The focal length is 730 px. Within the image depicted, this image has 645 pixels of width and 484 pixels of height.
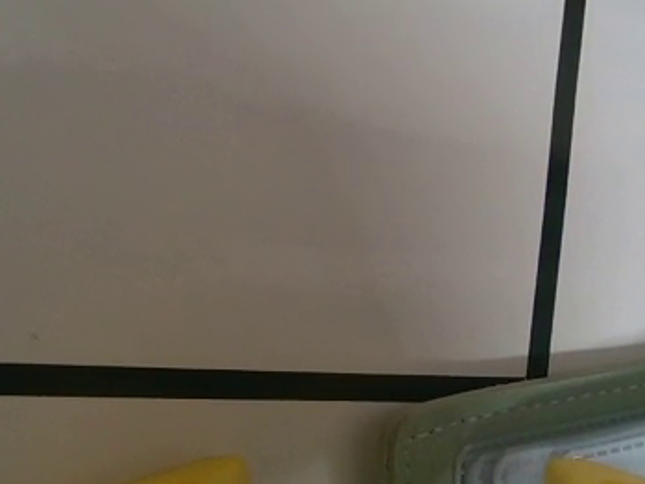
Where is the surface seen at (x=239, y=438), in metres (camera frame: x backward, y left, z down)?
(-0.100, 0.011, 0.026)

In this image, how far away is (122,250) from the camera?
0.311 ft

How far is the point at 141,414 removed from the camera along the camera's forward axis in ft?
0.316

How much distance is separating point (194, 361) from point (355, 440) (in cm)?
2.6

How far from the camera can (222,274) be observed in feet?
0.322

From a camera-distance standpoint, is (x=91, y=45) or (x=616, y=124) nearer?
(x=91, y=45)

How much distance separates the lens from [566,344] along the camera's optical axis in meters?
0.114

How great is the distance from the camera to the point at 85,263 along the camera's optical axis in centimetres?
9.4

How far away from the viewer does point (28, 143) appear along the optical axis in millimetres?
91

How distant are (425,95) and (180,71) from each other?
0.035 m

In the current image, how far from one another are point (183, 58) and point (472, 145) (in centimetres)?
4.3

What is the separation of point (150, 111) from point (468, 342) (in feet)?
0.183

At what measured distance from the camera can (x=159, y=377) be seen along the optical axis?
0.097 m

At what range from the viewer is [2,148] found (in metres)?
0.090

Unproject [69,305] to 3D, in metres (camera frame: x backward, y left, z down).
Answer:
(-0.093, 0.031, 0.008)

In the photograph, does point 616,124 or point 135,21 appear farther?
point 616,124

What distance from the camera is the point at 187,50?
0.314ft

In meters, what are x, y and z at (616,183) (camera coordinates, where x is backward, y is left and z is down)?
(-0.115, -0.048, -0.009)

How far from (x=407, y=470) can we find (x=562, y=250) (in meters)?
0.041

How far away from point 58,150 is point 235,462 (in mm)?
44
